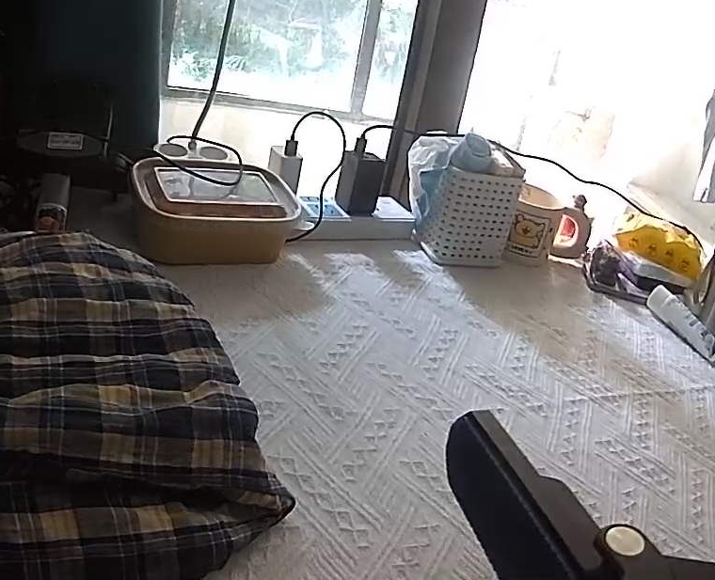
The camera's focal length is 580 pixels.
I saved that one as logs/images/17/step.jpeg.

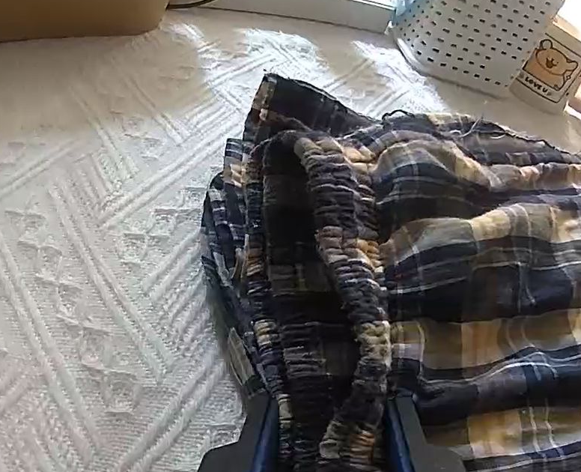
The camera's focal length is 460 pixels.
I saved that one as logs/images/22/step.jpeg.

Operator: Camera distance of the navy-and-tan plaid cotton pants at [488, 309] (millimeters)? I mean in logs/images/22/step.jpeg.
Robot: 126
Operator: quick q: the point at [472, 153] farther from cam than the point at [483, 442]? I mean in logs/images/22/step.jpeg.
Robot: Yes.
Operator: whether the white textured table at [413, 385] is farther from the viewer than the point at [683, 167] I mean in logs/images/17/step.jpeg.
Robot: No.
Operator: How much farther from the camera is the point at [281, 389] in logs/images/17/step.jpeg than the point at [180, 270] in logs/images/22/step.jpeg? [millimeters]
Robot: 259
